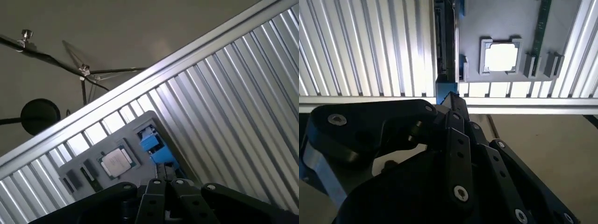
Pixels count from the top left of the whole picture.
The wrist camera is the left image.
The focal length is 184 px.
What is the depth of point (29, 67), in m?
1.158
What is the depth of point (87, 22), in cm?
112.7
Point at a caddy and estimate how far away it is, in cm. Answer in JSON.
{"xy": [154, 145], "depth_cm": 17.5}
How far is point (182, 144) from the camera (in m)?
0.342
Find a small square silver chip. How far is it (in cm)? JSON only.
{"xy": [117, 161], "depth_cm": 32.1}
